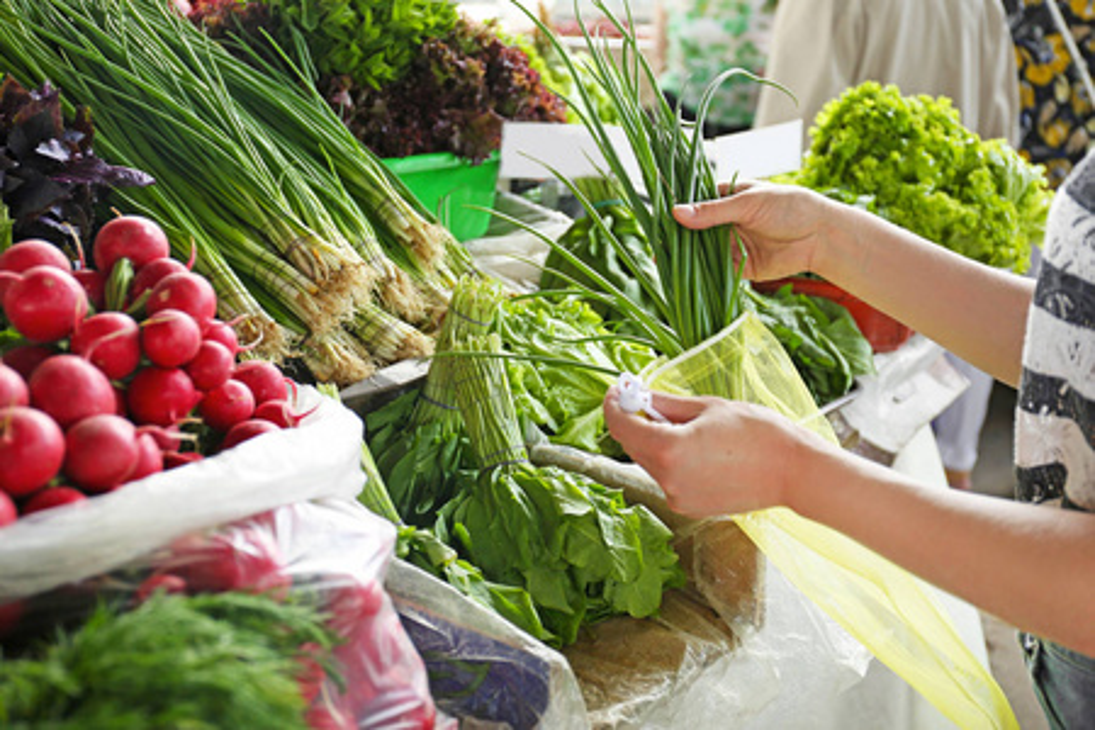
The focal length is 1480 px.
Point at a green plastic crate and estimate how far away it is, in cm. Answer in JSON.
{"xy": [451, 188], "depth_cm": 203.7}
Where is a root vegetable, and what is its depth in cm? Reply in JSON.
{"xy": [71, 390], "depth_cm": 105.3}
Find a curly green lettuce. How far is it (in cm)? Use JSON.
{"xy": [928, 173], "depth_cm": 208.7}
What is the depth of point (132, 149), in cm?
159.9
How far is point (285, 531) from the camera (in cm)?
109.4
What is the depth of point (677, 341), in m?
1.43
